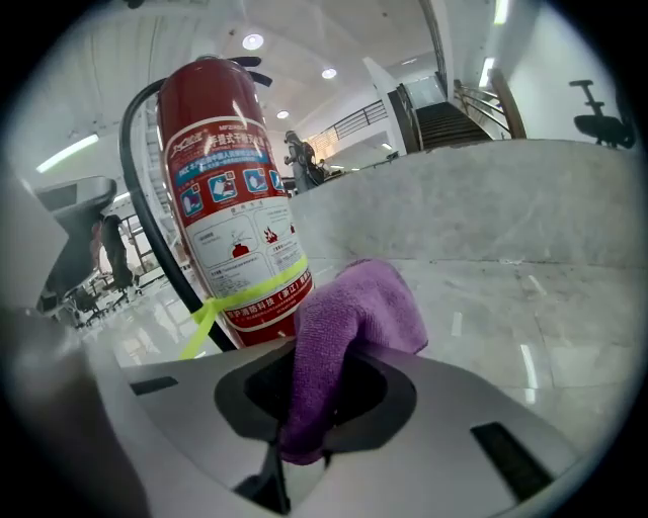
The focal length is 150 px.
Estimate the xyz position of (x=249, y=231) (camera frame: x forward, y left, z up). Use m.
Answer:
(0.137, 0.069, 0.028)

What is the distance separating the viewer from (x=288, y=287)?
0.159 metres

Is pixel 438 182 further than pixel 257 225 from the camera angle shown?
Yes

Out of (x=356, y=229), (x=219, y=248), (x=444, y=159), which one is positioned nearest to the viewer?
(x=219, y=248)

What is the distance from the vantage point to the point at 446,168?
266 millimetres

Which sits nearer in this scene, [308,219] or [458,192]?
[458,192]

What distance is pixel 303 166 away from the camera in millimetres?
2348

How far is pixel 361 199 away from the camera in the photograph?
0.436 m

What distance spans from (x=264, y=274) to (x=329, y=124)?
762.4 cm

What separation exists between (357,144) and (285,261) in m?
6.746

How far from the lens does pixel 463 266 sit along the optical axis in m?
0.291

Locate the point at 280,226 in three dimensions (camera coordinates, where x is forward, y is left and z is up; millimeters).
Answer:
(160, 44, 37)

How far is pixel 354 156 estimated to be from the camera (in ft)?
20.250

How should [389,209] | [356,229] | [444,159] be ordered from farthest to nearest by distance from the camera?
1. [356,229]
2. [389,209]
3. [444,159]

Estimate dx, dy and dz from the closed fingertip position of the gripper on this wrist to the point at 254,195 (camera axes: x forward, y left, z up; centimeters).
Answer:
(3.2, 6.0, 11.8)

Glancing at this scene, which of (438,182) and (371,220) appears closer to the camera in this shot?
(438,182)

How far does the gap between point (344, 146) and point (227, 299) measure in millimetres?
6939

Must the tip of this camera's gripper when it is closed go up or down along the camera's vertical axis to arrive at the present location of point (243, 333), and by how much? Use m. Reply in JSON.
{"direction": "down", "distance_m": 0.028}

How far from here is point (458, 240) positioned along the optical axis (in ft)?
1.021

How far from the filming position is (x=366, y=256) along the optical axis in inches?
20.15

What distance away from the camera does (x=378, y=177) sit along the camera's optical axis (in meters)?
0.383

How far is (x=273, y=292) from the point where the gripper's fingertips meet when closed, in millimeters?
64

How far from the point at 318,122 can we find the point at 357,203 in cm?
768.8

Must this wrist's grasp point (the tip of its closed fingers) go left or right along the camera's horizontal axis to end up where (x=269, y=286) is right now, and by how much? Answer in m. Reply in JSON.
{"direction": "left", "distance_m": 0.045}

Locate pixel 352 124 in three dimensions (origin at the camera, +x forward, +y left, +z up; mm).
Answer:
(4666, -1185, 5215)

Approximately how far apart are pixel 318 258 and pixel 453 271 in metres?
0.494

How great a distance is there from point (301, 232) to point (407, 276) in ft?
1.581
